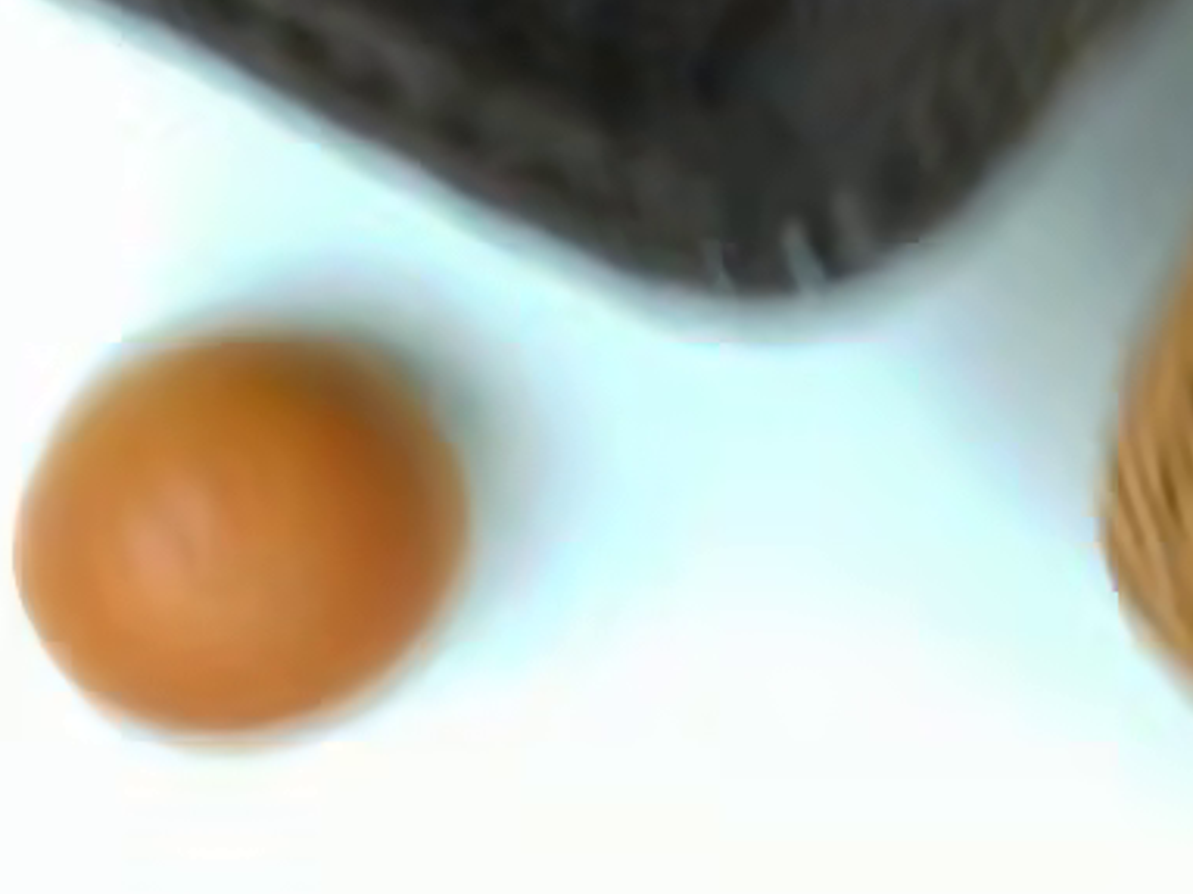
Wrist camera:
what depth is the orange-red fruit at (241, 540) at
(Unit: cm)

25.9

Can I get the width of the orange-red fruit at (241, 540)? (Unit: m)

0.063

